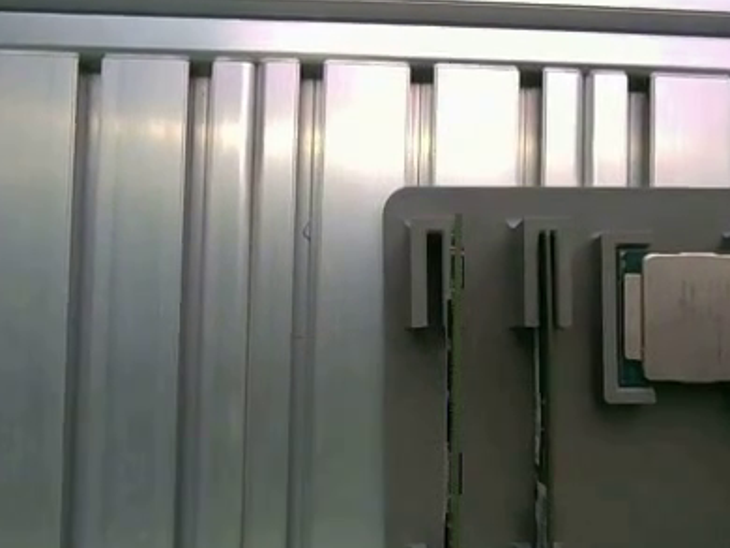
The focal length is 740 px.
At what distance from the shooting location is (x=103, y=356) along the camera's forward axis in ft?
0.868

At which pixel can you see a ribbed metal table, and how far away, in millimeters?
(100, 378), 264 millimeters

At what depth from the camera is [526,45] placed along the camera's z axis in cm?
26.9

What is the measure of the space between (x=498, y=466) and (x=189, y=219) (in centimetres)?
13.9

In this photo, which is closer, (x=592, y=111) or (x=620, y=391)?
(x=620, y=391)

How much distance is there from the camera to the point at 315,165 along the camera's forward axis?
10.65 inches

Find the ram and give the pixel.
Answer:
(452,399)

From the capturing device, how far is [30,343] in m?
0.265

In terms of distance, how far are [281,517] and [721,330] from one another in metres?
0.164

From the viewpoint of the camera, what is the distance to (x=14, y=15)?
276mm

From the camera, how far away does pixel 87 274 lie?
0.268 m

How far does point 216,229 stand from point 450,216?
8.3cm

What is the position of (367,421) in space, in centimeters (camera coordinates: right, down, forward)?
(0.1, 5.2, 25.7)

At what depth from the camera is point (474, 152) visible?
265 mm

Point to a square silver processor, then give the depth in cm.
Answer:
[699, 318], 23.7 cm

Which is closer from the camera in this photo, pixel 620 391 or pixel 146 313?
pixel 620 391

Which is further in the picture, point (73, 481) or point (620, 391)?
point (73, 481)

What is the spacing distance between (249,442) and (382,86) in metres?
0.135

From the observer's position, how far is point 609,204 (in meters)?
0.256

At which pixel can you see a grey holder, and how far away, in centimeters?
[642, 490], 24.5 centimeters

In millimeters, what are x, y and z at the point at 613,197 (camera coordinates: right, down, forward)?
(88, -27, 256)
